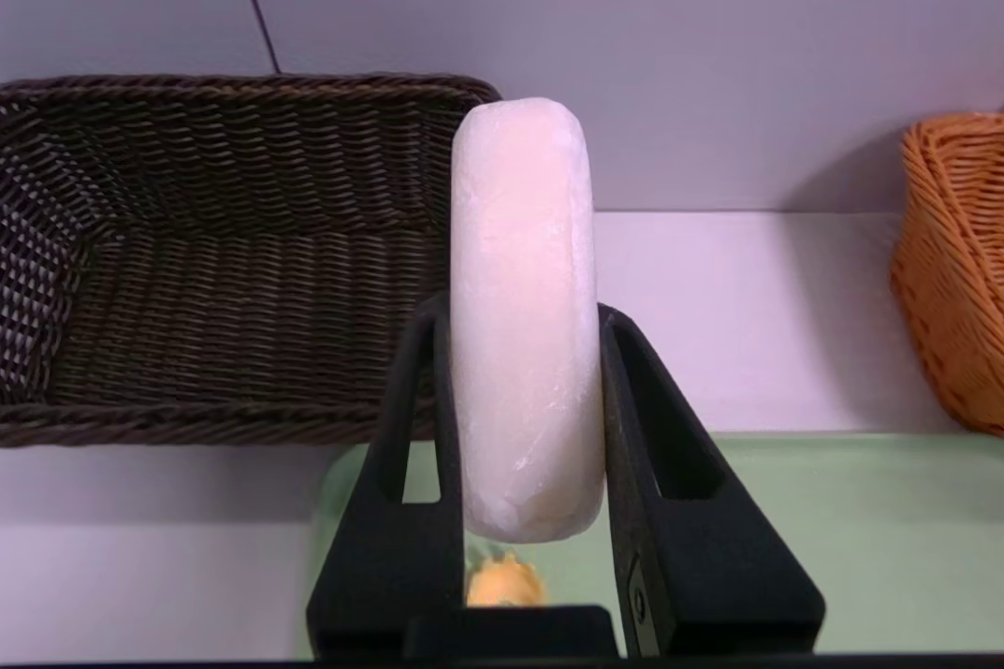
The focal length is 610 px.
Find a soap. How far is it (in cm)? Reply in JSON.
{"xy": [523, 260], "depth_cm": 15.3}
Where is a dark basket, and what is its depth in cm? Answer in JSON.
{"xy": [161, 237], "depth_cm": 39.3}
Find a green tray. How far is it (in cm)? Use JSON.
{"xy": [922, 520], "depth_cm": 30.8}
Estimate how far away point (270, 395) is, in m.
0.336
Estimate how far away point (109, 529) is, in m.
0.309
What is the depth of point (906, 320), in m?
0.371
